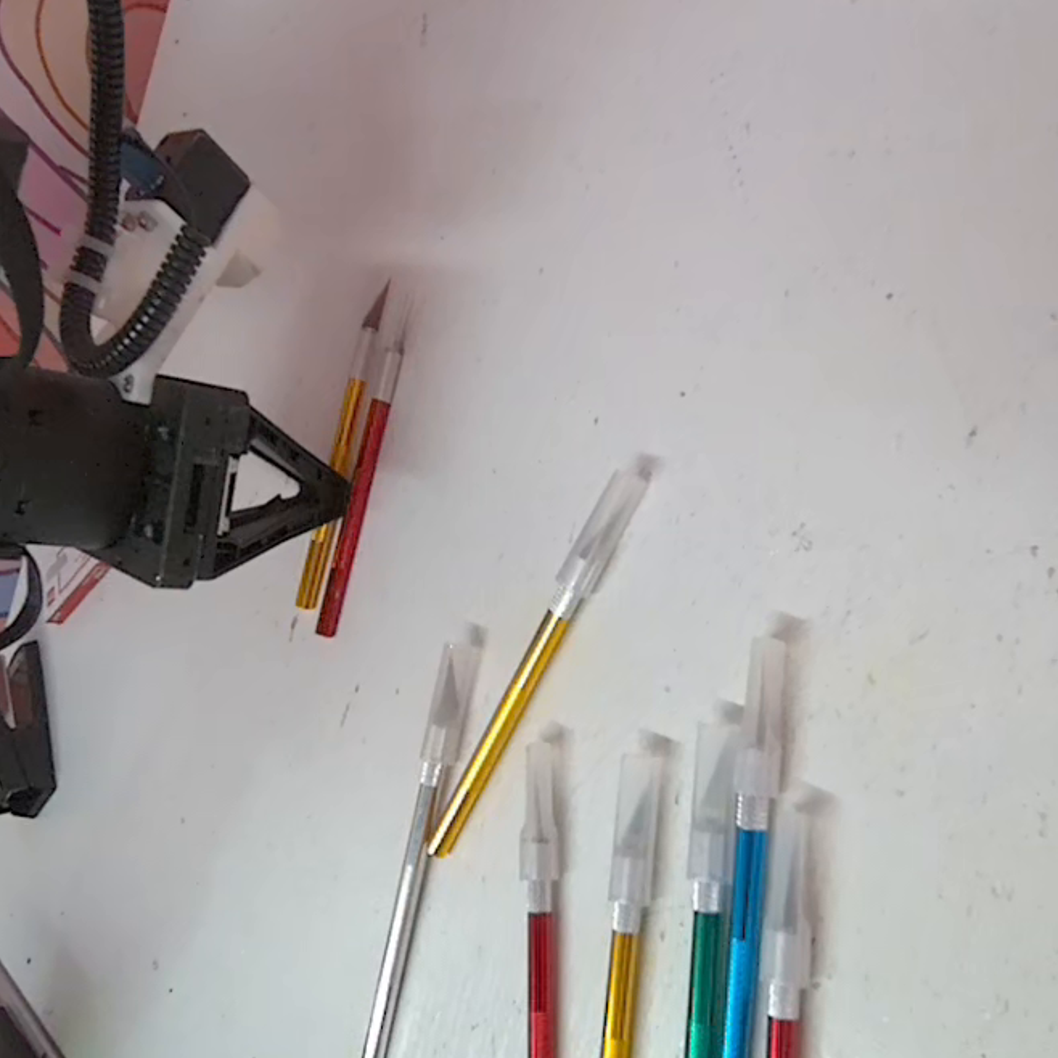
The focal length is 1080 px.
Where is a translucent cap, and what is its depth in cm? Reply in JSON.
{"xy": [595, 545], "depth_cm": 36.0}
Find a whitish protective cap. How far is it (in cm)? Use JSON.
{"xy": [542, 754], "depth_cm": 35.8}
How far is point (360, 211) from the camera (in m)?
0.504
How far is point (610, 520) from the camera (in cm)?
35.9
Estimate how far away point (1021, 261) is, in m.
0.279
